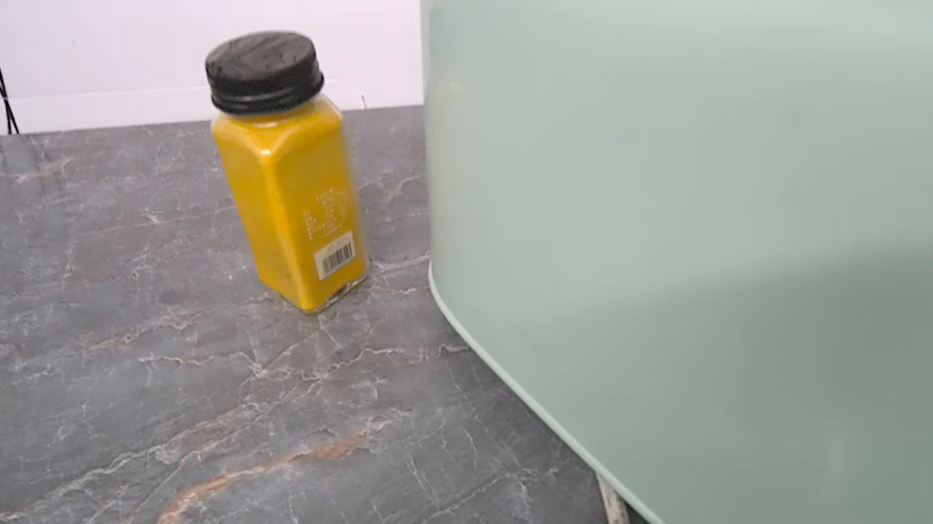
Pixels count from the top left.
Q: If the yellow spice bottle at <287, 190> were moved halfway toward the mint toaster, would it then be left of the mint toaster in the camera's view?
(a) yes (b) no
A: (a)
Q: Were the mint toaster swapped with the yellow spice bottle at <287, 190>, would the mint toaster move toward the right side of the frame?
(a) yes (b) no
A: (b)
